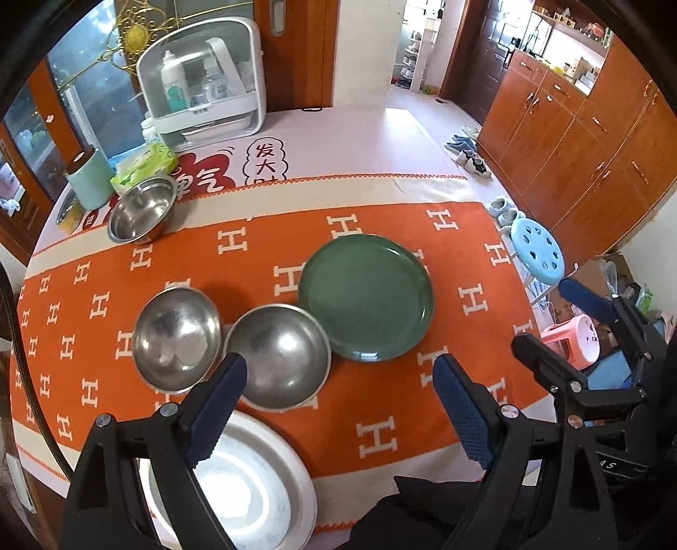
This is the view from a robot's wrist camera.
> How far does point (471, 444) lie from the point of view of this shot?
That's 6.9 cm.
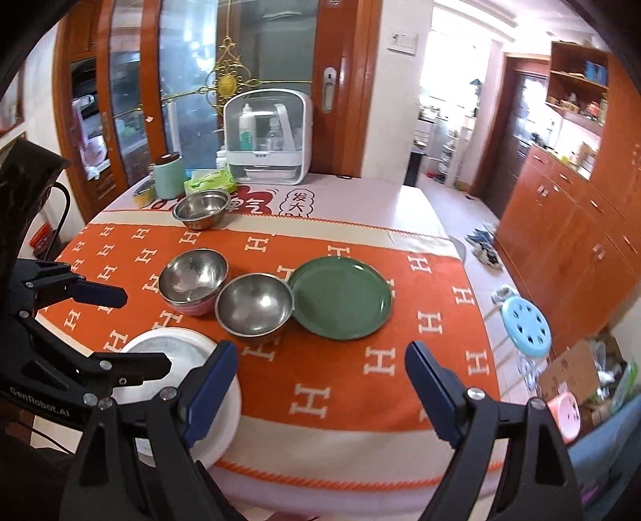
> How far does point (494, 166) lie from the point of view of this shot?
That's 237.7 cm.
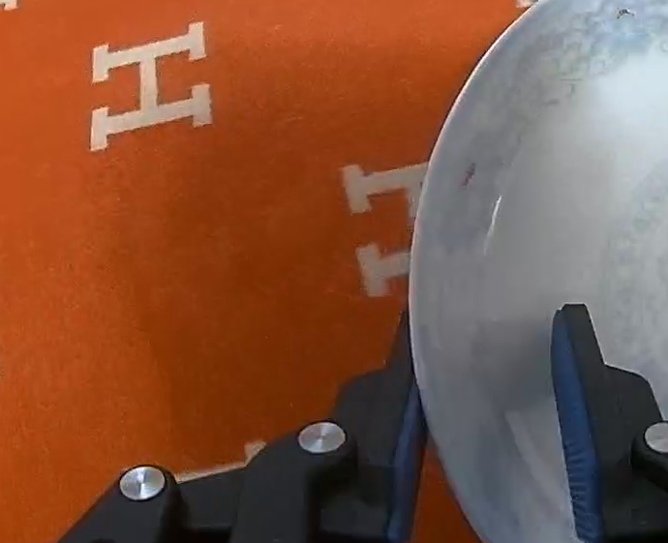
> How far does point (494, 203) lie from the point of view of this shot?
That's 11.9 cm.
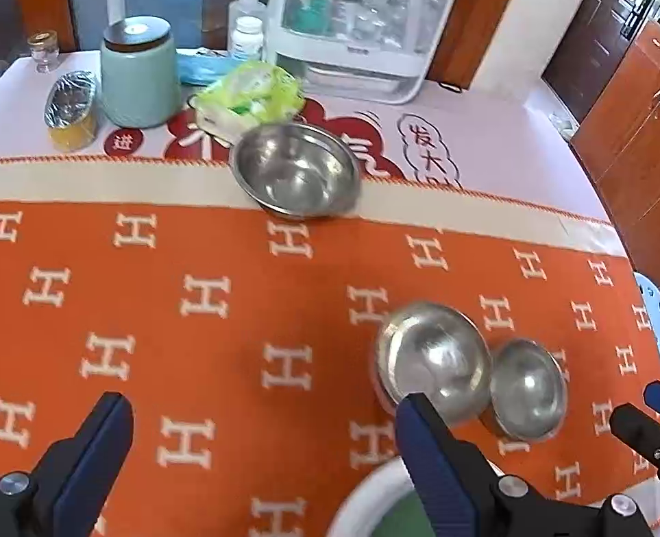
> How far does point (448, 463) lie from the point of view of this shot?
That's 8.6 cm.
